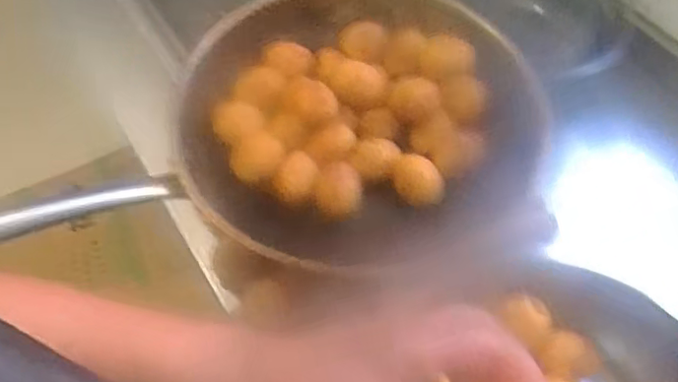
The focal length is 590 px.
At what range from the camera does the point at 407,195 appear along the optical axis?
566 mm

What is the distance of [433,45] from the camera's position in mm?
577

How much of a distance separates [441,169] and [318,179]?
0.12m

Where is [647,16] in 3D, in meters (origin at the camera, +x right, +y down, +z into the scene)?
(0.356, -0.201, 0.674)

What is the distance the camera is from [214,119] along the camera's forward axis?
21.57 inches

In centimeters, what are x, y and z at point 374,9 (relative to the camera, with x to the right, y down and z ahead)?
(3.8, -19.4, 62.4)

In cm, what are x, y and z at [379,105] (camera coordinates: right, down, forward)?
(4.0, -8.4, 57.8)

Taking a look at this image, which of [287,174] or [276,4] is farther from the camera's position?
[276,4]

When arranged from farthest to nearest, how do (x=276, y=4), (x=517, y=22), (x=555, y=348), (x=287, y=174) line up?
(x=517, y=22) → (x=276, y=4) → (x=287, y=174) → (x=555, y=348)

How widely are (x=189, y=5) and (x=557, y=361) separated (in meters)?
1.05

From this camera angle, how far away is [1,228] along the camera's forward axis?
432mm

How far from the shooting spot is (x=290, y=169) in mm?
544

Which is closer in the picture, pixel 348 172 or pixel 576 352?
pixel 576 352

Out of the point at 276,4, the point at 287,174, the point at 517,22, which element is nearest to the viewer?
the point at 287,174

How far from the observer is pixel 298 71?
603mm

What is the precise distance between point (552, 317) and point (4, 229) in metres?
0.42

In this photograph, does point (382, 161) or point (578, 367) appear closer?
point (578, 367)

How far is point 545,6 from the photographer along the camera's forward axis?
0.77m

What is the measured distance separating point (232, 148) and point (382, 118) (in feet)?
0.50

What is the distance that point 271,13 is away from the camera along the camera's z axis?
2.018 ft

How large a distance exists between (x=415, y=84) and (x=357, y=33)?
117 mm

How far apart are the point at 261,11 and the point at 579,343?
436 mm

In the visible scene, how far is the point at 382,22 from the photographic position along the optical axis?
63.4cm
